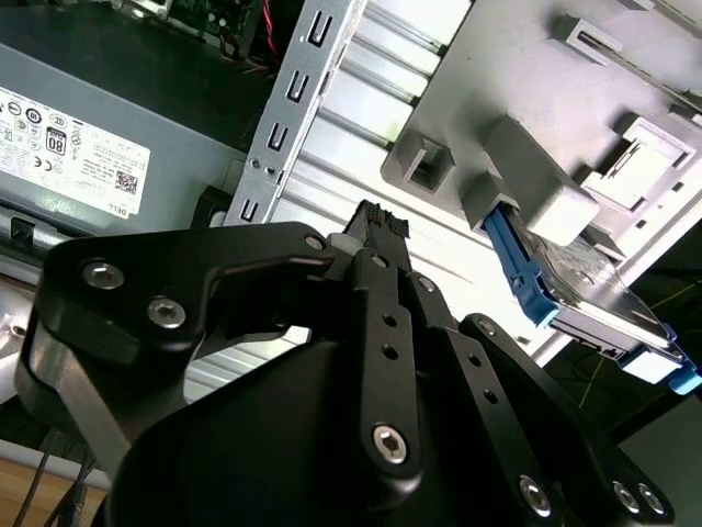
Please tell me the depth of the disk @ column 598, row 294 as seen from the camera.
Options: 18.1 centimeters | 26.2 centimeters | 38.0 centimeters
26.2 centimeters
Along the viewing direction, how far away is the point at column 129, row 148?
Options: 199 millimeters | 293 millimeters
199 millimeters
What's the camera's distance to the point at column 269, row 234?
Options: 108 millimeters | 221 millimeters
108 millimeters
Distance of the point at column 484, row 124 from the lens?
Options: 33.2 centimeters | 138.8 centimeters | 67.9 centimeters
33.2 centimeters
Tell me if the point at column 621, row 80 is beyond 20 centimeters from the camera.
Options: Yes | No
Yes
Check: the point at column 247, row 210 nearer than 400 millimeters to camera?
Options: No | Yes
Yes
